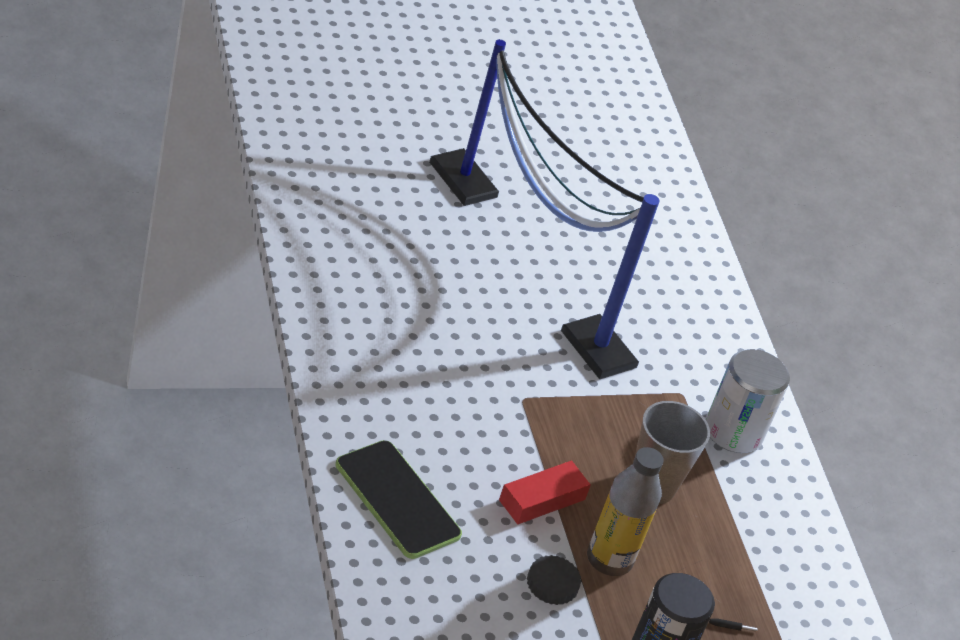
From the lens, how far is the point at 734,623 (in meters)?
2.433

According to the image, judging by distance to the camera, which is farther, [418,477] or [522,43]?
[522,43]

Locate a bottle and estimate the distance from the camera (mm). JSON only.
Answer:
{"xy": [627, 515], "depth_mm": 2386}

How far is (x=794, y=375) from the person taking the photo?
13.660 ft

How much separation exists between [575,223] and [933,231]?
2.058 metres

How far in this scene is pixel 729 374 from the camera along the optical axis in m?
2.579

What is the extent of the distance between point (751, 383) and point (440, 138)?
61.1cm

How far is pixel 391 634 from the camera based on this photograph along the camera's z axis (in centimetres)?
233.4

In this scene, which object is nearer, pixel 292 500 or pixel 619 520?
pixel 619 520

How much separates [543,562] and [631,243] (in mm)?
400

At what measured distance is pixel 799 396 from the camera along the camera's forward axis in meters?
4.125

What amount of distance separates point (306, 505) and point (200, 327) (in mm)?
348

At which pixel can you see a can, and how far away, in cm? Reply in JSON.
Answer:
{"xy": [747, 400], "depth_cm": 257.1}

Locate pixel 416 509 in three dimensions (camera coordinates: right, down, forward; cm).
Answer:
(-7.0, 21.0, 245.4)

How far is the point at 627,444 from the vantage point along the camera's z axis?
8.548 ft

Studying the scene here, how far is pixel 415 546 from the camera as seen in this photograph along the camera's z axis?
2416 mm

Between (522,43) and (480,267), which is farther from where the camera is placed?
(522,43)

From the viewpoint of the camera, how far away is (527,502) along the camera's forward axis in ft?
8.100

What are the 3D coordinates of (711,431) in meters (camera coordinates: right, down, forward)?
(0.276, 0.133, 2.633)
